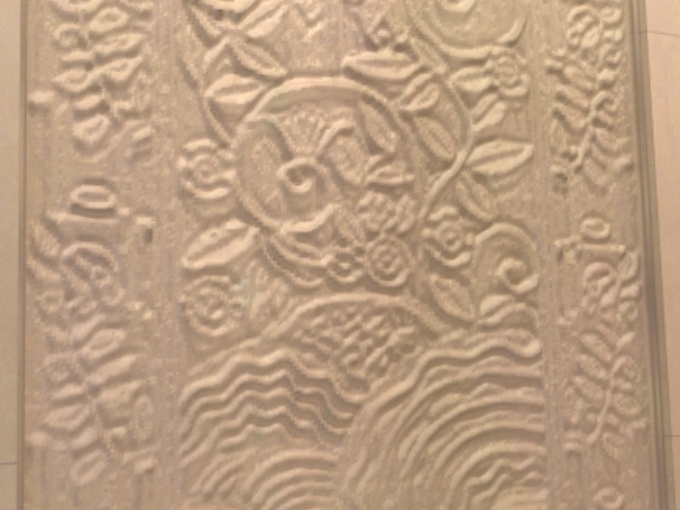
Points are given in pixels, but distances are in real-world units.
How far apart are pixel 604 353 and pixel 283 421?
23.2 inches

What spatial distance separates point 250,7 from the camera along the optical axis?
187 centimetres

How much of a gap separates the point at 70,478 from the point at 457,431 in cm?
60

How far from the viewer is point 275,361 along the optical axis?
6.04 feet

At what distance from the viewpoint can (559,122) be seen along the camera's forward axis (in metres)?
2.18

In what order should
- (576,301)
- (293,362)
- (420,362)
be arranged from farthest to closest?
1. (576,301)
2. (420,362)
3. (293,362)

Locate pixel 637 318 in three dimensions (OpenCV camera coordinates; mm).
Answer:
(460, 98, 2226)

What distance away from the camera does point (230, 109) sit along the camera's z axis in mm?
1835

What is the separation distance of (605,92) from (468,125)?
0.96 ft

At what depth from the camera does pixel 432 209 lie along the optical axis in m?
2.02

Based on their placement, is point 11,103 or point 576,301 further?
point 576,301

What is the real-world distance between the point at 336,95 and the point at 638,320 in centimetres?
64

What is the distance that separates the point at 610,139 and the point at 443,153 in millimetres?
338

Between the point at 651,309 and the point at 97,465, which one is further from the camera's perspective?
the point at 651,309

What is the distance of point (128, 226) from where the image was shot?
1.74m

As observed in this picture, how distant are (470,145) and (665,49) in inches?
17.0

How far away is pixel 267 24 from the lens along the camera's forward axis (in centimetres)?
188

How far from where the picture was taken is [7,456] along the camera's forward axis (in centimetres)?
159

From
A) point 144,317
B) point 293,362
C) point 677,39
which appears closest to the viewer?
point 144,317

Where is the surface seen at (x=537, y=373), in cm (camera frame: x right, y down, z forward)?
(29, 17, 210)

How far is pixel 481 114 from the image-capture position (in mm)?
2084

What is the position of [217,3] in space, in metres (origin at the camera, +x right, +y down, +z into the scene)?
(-0.16, -0.34, 1.84)
